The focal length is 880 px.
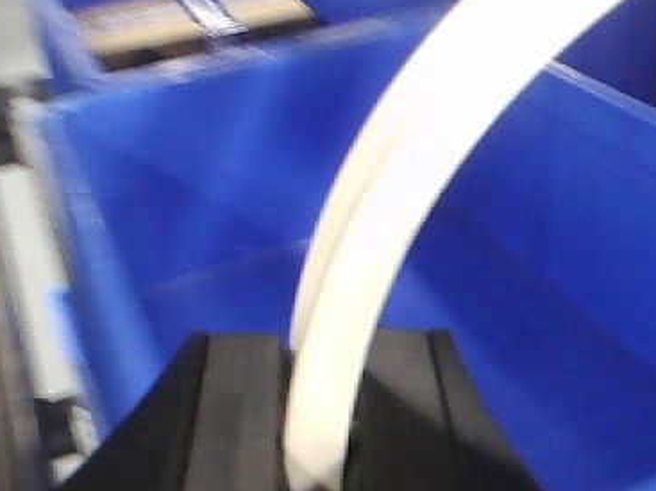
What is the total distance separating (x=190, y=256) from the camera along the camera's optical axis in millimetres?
670

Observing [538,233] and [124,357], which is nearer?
[124,357]

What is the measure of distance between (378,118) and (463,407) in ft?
0.106

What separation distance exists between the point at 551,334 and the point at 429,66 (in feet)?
1.717

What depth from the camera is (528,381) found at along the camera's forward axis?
1.851 feet

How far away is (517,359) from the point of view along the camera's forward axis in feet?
1.900

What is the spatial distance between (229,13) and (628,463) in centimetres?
66.3

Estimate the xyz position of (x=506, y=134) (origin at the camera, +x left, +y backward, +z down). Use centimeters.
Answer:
(-12.7, -62.7, -7.9)

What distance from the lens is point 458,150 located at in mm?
91

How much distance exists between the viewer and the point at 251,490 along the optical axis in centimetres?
8.4

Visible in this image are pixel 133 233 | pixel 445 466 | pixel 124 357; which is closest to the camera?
pixel 445 466

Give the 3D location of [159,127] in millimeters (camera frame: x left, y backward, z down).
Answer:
(118, -613, -82)

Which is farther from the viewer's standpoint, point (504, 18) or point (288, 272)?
point (288, 272)

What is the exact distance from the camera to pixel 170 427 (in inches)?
3.66

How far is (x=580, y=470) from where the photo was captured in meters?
0.511

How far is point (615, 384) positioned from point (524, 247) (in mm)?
128

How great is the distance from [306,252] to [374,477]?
0.617 metres

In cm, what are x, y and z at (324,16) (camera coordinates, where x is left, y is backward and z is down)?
(0.4, -104.8, -27.6)

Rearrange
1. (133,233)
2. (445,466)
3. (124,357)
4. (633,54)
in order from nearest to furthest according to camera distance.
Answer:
(445,466), (124,357), (133,233), (633,54)

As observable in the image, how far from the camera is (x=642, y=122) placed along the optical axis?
0.502 metres

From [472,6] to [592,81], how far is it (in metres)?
0.491

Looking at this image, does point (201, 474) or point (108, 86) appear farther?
point (108, 86)

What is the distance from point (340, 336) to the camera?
98 mm
